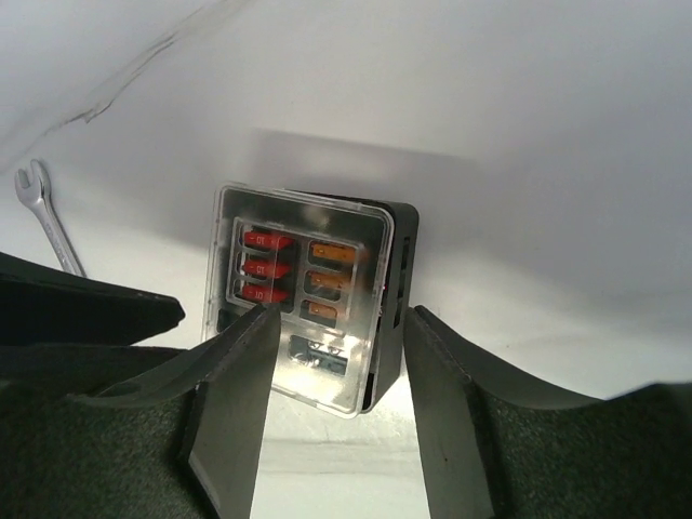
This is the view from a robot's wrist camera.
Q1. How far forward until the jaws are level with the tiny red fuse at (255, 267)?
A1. approximately 0.038 m

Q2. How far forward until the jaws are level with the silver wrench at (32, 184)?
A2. approximately 0.161 m

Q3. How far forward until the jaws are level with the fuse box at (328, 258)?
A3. approximately 0.031 m

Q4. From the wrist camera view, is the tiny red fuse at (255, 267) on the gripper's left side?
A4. yes

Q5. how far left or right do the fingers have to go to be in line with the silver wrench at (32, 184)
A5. 0.228 m to the left

